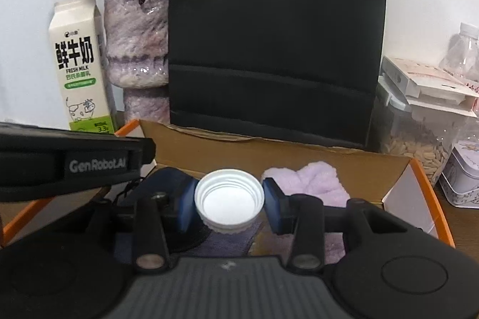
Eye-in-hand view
Would cropping away the right half of this picture keep the seed jar in view?
Answer: no
If depth is the z coordinate along the optical axis, pointing away from the lens, is the depth of the seed jar lower than that of the white screw cap at (229, 199)?
Answer: no
With a barrier placed midway between the white screw cap at (229, 199) and the seed jar, which side of it in the image, right or left, would the arm reach to grab the seed jar?
Answer: right
Which is nearer to bumping into the bottom border of the picture: the seed jar or the white screw cap at (229, 199)?
Answer: the white screw cap
